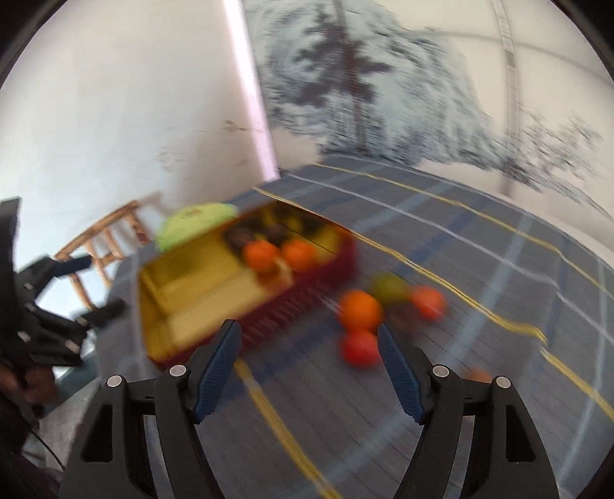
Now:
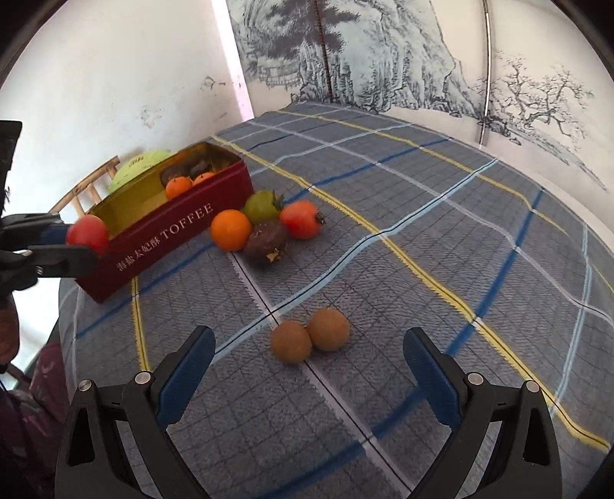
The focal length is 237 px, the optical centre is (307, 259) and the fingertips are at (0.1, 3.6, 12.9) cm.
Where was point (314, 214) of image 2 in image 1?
[438, 296]
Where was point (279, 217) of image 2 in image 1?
[411, 300]
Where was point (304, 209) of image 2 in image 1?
[431, 291]
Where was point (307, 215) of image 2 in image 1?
[435, 297]
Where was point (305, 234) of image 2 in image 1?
[435, 315]
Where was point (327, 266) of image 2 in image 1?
[460, 342]
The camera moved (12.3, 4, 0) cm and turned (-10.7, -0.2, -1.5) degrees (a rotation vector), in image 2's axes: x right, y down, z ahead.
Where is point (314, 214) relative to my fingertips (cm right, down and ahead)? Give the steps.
Match in image 1: (438, 296)
Lens distortion: too large to triangulate
Depth by eye ≈ 19.0 cm
Right of the camera = (x − centre x) × depth ÷ focal length = (314 − 307) × 19.0 ÷ 237 = 0.6 cm
Down from the camera = (y − centre y) × depth ÷ focal length = (214 − 259) × 19.0 ÷ 237 = -3.6 cm
From the fingertips = (right, down, depth) − fingertips = (0.6, -3.6, 19.0) − (0.1, 3.6, 12.9) = (0.5, -7.2, 6.1) cm
Between the fingers? no
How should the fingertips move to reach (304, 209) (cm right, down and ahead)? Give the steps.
Match in image 1: (431, 291)
Lens distortion: too large to triangulate
Depth by eye ≈ 19.0 cm
Right of the camera = (x − centre x) × depth ÷ focal length = (304 − 307) × 19.0 ÷ 237 = -0.2 cm
Down from the camera = (y − centre y) × depth ÷ focal length = (209 − 259) × 19.0 ÷ 237 = -4.0 cm
From the fingertips = (right, down, depth) − fingertips = (-0.2, -4.0, 19.0) − (0.1, 3.6, 12.9) = (-0.3, -7.6, 6.1) cm
Between the fingers? no
